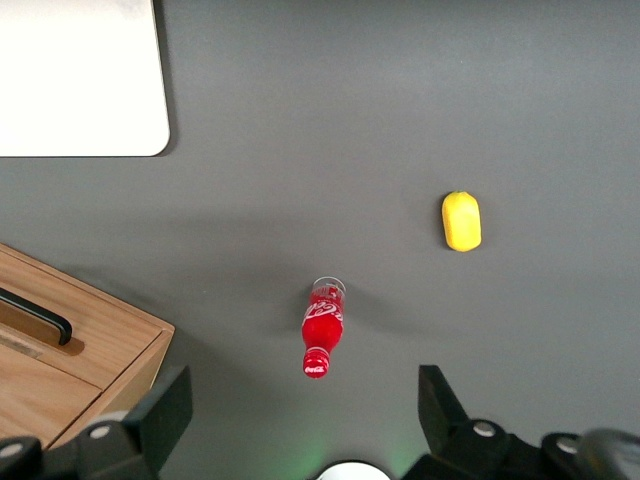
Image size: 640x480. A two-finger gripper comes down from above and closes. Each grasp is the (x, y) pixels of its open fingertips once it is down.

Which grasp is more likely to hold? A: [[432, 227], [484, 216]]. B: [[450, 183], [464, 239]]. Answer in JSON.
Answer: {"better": "A", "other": "finger_hits_object"}

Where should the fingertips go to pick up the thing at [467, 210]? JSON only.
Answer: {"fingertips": [[434, 223], [481, 215]]}

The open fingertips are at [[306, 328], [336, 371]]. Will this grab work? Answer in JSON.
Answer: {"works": true}

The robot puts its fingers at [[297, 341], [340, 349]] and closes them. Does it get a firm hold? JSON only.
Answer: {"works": true}

